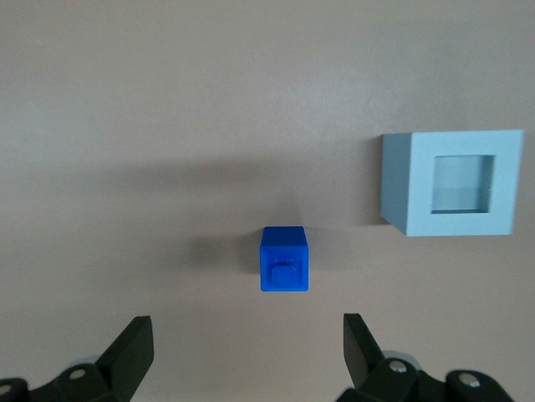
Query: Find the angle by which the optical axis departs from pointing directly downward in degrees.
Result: 11
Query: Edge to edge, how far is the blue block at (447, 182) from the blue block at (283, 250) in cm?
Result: 8.2
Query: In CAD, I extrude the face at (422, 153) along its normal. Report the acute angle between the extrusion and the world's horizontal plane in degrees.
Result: 86
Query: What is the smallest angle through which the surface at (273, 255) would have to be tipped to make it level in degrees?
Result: 12
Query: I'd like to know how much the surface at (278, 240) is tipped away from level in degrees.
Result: 90
